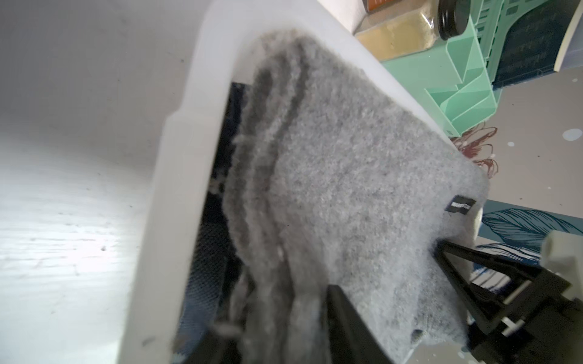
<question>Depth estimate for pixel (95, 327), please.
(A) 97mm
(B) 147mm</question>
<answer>(B)</answer>
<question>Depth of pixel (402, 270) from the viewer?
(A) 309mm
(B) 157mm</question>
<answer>(B)</answer>
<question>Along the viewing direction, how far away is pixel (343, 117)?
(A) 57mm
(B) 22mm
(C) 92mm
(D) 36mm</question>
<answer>(C)</answer>
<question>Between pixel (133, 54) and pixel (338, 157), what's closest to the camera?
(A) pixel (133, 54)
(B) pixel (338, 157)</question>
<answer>(B)</answer>
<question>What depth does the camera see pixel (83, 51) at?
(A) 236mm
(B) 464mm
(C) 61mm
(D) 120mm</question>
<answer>(D)</answer>
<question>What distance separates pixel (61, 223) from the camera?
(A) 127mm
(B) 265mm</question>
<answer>(A)</answer>
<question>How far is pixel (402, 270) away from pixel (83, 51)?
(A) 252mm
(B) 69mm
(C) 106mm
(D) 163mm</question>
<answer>(A)</answer>
